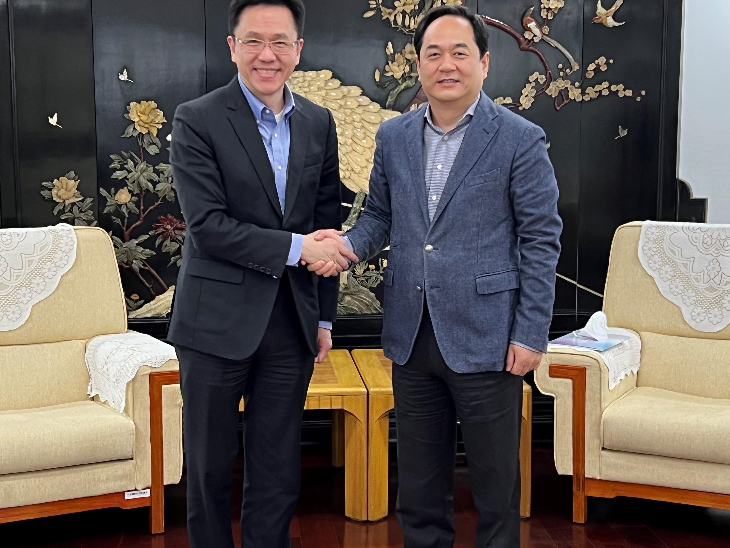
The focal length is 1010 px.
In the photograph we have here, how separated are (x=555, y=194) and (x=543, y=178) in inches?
2.0

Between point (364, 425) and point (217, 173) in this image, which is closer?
point (217, 173)

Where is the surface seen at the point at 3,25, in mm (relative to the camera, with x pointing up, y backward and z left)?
(1004, -4105, 1466)

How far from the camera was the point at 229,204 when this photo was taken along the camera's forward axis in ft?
8.06

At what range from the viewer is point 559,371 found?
3541 mm

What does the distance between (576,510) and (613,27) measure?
2.14 m

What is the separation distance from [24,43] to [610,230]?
104 inches

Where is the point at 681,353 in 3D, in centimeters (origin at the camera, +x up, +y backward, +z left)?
(-30, -386, -121)

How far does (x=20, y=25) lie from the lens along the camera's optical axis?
4.13 metres

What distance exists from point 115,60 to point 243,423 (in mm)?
1949

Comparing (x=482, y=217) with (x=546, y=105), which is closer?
(x=482, y=217)

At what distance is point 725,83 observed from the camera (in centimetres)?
472

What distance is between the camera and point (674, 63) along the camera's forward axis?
441 centimetres

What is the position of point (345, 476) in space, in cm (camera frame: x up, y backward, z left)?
(-72, -361, 7)

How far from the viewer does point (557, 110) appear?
14.6 feet

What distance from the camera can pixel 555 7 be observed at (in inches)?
172

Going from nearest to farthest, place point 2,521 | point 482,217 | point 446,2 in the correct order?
1. point 482,217
2. point 2,521
3. point 446,2

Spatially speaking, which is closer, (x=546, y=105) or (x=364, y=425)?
(x=364, y=425)

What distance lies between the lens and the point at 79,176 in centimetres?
425

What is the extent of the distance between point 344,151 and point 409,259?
6.60ft

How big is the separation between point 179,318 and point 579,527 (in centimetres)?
177

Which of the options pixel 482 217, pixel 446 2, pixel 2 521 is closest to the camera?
pixel 482 217

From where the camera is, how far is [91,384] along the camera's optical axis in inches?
147
